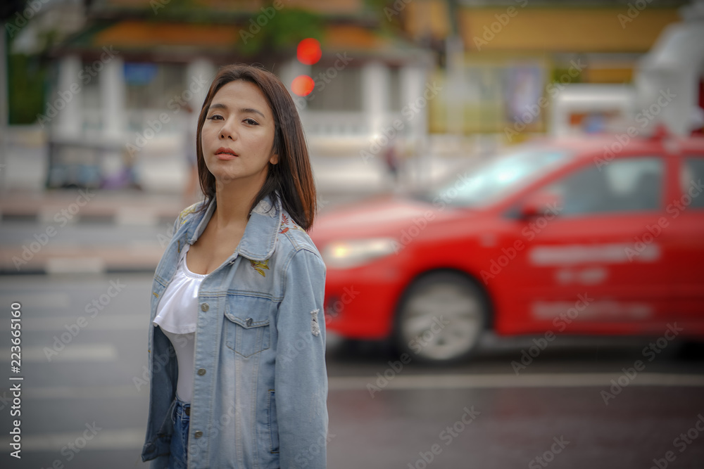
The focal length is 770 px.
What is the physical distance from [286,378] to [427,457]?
8.07 ft

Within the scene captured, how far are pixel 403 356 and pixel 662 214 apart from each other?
2400 mm

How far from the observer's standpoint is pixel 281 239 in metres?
2.14

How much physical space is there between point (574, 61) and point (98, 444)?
1174 inches

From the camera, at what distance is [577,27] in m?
31.5

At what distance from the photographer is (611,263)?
6090 millimetres

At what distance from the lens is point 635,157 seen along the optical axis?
6.39m

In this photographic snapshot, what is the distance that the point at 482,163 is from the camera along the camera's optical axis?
7309 mm

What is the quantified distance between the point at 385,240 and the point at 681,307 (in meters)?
2.49

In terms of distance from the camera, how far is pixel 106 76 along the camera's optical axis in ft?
88.5

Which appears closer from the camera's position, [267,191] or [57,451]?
[267,191]

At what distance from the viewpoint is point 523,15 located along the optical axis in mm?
31312

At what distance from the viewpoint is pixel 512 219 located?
6.11m

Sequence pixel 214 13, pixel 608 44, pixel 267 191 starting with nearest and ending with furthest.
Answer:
pixel 267 191 → pixel 214 13 → pixel 608 44

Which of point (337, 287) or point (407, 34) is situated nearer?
point (337, 287)

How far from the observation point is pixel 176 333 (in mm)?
2199

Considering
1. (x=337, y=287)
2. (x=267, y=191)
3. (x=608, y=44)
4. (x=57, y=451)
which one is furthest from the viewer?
(x=608, y=44)

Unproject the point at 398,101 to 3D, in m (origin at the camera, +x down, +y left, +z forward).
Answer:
(-5.13, -1.81, 29.67)

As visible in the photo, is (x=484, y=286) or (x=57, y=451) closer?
(x=57, y=451)

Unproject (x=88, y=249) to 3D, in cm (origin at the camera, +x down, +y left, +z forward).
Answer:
(22, 367, 1070)

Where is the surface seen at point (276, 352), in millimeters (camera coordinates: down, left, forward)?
(321, 206, 2090)

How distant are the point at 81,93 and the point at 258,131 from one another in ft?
89.1

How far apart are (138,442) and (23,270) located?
5956mm
